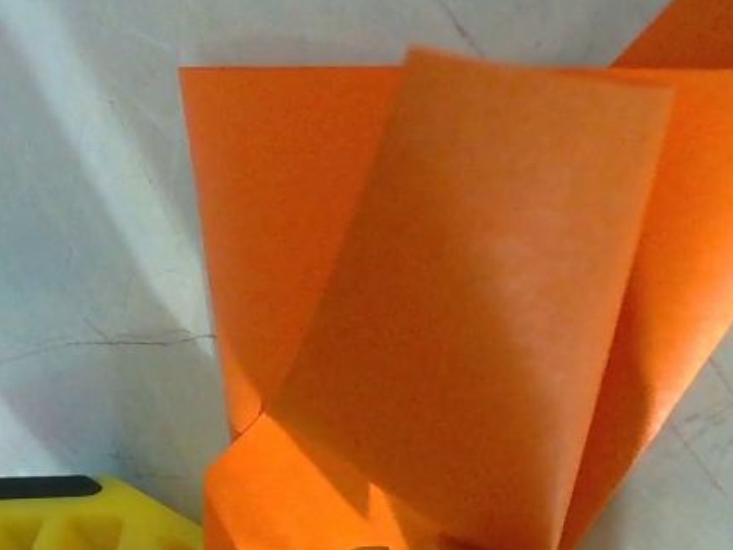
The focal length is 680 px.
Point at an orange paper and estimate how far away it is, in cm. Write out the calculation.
Pixel: (480, 268)
Edge pixels: (281, 68), (672, 404)
Apparent span = √((672 − 281)² + (404 − 68)²) = 516 px
Real span ≈ 5.6 cm
Depth = focal length × real span ÷ apparent span = 680 × 5.6 ÷ 516 = 7.4 cm
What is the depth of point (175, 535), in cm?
11.3
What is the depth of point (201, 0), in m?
0.08
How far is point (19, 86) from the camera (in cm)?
11.2
